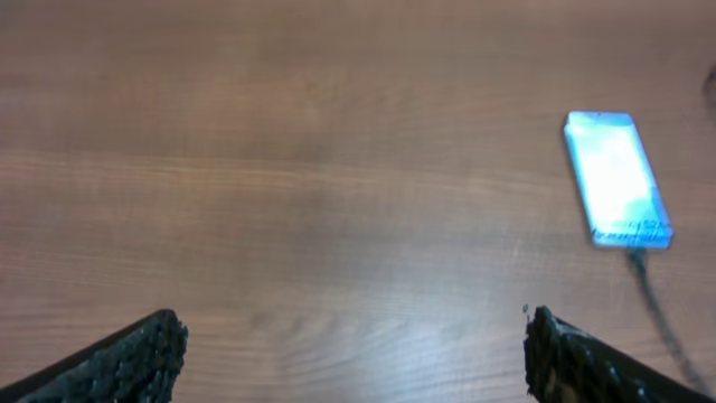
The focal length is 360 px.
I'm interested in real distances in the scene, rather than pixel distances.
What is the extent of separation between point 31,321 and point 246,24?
1.417 feet

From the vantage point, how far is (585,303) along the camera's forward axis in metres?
0.33

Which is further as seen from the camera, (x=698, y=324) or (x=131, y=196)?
(x=131, y=196)

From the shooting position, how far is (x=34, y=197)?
15.09 inches

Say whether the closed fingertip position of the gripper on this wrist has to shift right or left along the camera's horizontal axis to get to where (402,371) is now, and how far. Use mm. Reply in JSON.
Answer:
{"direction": "right", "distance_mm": 37}

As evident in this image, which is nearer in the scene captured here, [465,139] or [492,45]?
[465,139]

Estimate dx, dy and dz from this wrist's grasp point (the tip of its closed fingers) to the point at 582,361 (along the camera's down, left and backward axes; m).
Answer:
(0.001, -0.049, 0.018)

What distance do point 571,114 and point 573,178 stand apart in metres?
0.09

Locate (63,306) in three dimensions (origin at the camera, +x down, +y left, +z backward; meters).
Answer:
(0.095, 0.270, -0.328)

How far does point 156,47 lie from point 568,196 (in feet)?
1.82

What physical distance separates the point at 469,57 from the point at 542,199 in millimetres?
220

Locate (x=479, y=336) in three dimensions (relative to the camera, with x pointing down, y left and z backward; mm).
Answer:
(117, -104, -314)

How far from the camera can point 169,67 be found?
47.6cm

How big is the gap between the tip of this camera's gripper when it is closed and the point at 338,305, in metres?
0.24

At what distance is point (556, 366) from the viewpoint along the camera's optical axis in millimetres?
86

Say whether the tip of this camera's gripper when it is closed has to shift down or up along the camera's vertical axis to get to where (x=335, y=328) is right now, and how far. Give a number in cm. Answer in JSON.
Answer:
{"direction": "down", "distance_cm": 7.7}

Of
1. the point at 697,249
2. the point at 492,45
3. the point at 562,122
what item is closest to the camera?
the point at 697,249

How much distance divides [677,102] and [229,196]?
21.32 inches

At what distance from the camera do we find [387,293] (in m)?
0.33

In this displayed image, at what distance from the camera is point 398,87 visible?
45.4 cm

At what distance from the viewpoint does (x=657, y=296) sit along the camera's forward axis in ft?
1.08

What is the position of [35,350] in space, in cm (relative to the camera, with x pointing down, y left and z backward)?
(12.9, 28.0, -31.1)

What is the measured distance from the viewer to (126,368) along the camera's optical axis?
7.2 cm

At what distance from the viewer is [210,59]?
19.01 inches

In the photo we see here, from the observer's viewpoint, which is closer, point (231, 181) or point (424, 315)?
point (424, 315)

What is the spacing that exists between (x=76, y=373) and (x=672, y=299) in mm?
432

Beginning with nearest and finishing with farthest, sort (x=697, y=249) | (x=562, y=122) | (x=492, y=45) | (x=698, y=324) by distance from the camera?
(x=698, y=324), (x=697, y=249), (x=562, y=122), (x=492, y=45)
